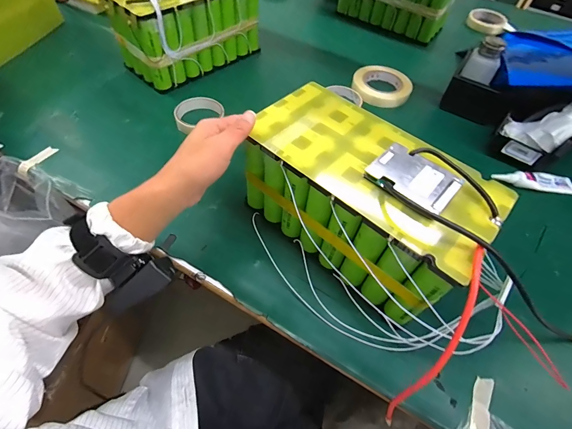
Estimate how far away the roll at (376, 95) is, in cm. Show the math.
Endpoints: (351, 86), (413, 86)
Physical span ≈ 13.5 cm
Apparent span = 413 − 351 = 62 px
Focal length ≈ 300 px
Distance = focal length × physical span ÷ apparent span = 300 × 13.5 ÷ 62 = 65.3 cm
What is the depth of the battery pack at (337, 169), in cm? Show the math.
Endpoints: (259, 112), (493, 241)
Physical span ≈ 32.5 cm
Apparent span = √((493 − 259)² + (241 − 112)²) = 267 px
Distance = focal length × physical span ÷ apparent span = 300 × 32.5 ÷ 267 = 36.5 cm
